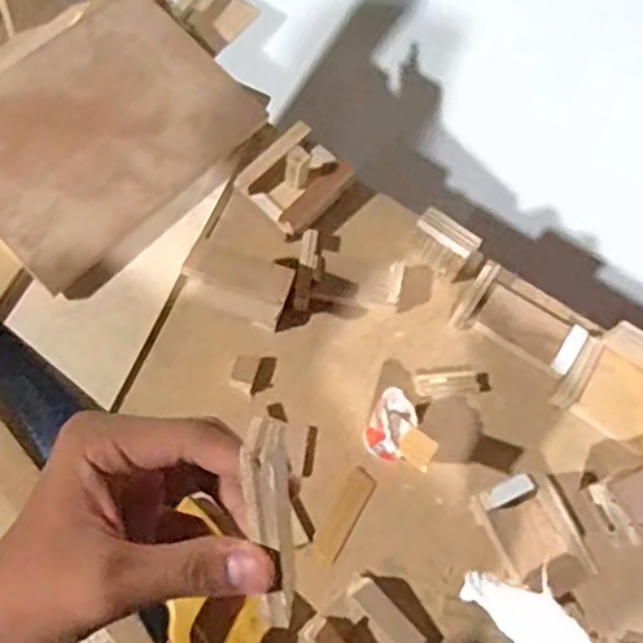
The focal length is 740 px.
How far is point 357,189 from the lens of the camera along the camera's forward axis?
83.0 cm

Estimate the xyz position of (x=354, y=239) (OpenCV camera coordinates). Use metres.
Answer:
(0.032, -0.090, 0.817)

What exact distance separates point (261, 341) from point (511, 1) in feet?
2.476

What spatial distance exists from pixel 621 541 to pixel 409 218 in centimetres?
36.8

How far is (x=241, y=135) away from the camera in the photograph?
2.652ft

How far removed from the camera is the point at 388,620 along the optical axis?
677 mm

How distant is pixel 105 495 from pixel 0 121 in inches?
22.91

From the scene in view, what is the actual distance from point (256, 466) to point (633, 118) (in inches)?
45.27

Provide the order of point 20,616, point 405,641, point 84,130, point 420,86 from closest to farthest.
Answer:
1. point 20,616
2. point 405,641
3. point 84,130
4. point 420,86

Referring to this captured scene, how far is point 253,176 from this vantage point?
2.589 feet

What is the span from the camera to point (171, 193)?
2.553 feet

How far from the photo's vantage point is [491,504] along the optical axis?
2.270 ft

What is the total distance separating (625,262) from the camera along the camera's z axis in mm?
1299

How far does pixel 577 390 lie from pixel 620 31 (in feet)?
2.241

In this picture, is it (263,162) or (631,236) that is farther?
(631,236)

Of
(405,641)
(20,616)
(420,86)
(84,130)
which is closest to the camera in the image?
(20,616)

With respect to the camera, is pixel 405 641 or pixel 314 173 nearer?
pixel 405 641

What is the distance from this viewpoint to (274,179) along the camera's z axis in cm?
79.2

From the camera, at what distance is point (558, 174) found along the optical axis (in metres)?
1.281

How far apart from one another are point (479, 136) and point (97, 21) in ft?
2.318

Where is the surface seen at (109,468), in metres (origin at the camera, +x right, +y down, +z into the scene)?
(-0.087, 0.060, 0.296)

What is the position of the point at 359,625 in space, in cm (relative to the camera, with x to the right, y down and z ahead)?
(3.0, 26.5, 66.9)

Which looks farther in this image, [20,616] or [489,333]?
[489,333]
